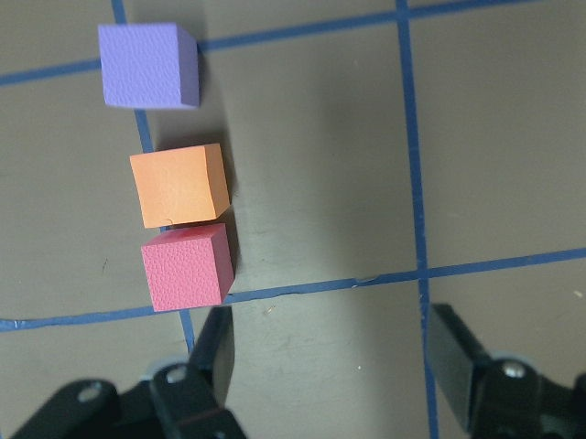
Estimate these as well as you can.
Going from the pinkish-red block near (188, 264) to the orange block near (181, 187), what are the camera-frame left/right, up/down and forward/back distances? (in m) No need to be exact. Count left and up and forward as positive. [0.00, 0.06, -0.01]
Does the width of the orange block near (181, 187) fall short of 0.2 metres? Yep.
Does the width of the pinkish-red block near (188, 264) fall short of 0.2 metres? Yep.
